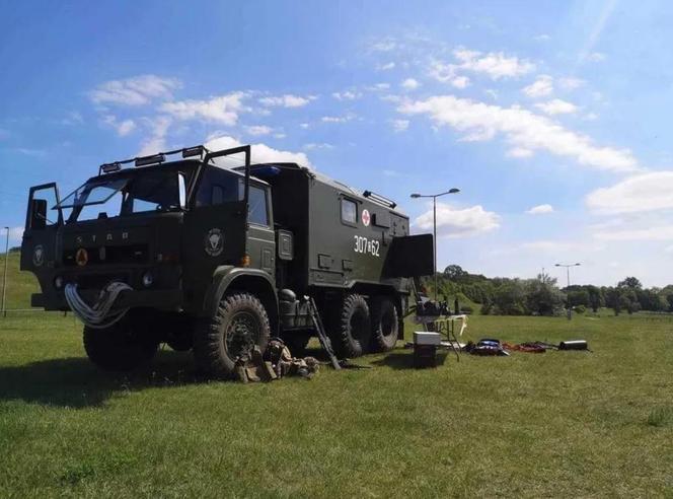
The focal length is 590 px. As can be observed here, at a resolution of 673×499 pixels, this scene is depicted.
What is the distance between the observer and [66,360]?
10344 mm

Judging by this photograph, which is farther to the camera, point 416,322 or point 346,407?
point 416,322

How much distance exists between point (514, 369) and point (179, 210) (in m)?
6.07

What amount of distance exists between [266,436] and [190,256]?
3131mm

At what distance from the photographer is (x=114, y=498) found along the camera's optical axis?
3.46 m

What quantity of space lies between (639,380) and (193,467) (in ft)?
23.8

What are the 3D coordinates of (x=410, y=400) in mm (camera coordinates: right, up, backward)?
(872, -1762, -6934)

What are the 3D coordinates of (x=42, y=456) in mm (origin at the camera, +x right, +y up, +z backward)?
(-2052, -1445, -4129)

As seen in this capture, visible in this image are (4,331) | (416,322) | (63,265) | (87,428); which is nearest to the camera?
(87,428)

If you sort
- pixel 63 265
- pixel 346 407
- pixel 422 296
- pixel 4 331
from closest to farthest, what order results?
pixel 346 407
pixel 63 265
pixel 422 296
pixel 4 331

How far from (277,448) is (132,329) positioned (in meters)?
5.32

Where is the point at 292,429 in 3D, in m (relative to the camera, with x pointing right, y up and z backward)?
(-0.41, -1.65, -5.45)

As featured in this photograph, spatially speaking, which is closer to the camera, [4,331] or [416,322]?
[416,322]

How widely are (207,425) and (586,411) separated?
13.5 feet

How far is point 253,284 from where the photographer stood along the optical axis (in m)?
8.88

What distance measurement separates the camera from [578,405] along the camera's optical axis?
690cm

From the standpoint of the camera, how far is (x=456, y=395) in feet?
24.4

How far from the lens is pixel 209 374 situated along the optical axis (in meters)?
8.07

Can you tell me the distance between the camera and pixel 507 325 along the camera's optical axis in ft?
90.8

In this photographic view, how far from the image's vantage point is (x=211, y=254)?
7.59m

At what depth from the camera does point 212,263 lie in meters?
7.64

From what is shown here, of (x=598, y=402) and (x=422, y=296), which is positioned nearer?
(x=598, y=402)

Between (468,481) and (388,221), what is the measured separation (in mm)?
10347
